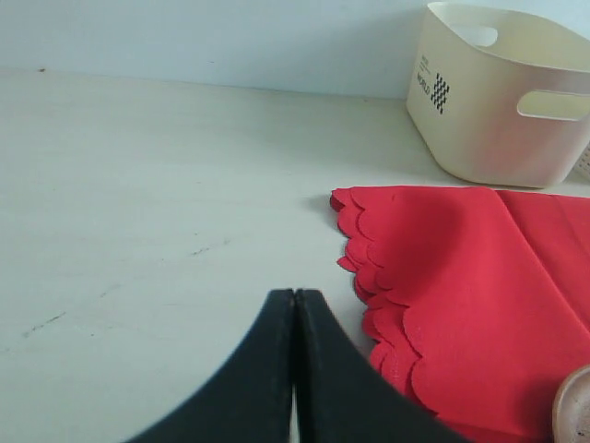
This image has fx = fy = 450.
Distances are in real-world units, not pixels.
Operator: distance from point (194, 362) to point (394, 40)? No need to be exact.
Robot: approximately 0.51 m
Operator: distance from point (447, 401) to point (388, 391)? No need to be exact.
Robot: approximately 0.24 m
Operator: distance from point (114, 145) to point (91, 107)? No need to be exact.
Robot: approximately 0.10 m
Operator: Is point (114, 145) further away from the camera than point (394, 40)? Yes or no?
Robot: no
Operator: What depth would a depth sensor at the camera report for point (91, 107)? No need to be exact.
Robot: approximately 0.56 m
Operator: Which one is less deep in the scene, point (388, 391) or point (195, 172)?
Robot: point (388, 391)
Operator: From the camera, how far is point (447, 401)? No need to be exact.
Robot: approximately 0.28 m
